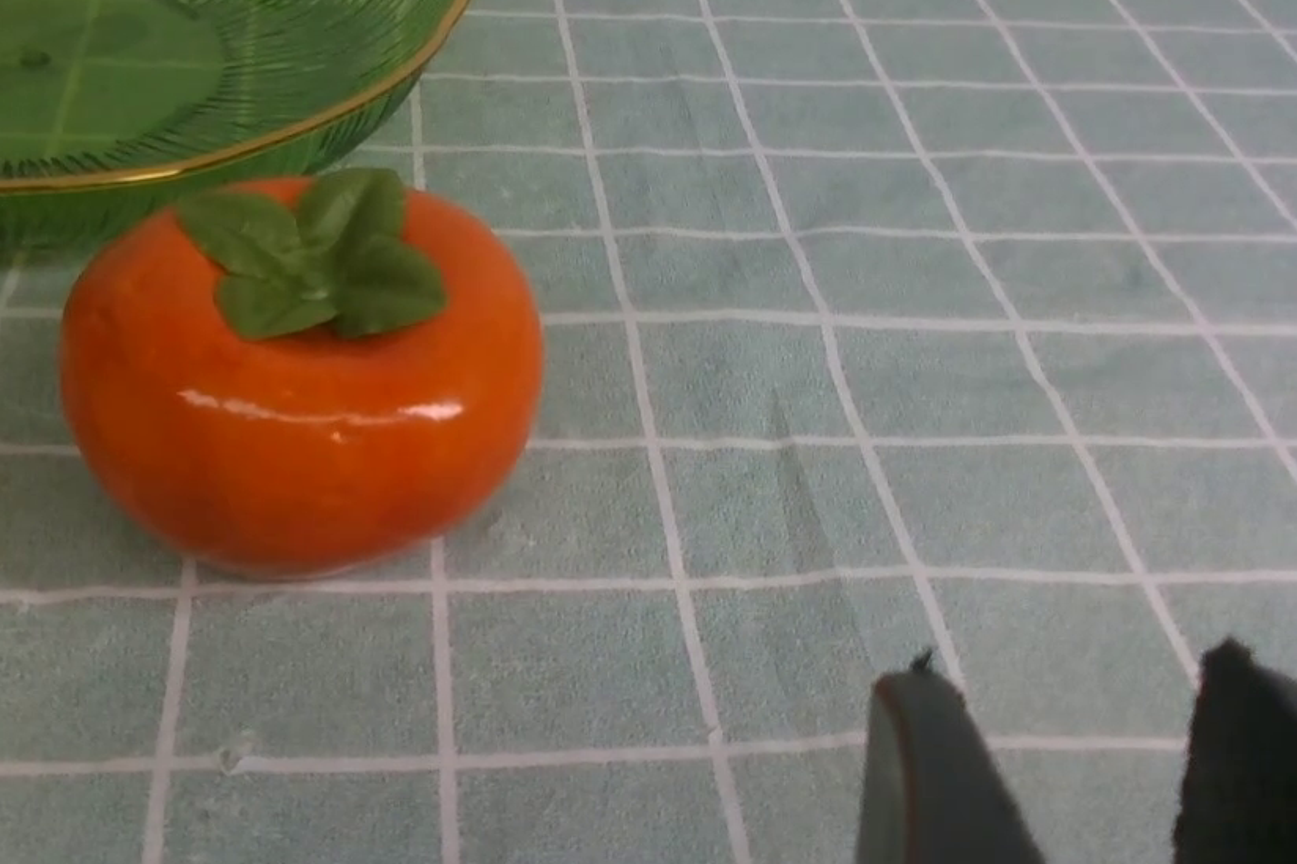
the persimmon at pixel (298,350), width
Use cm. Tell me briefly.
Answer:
The width of the persimmon at pixel (298,350) is 8.6 cm.
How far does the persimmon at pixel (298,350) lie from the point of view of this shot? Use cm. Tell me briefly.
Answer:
Seen from the camera, the persimmon at pixel (298,350) lies at a depth of 24.3 cm.
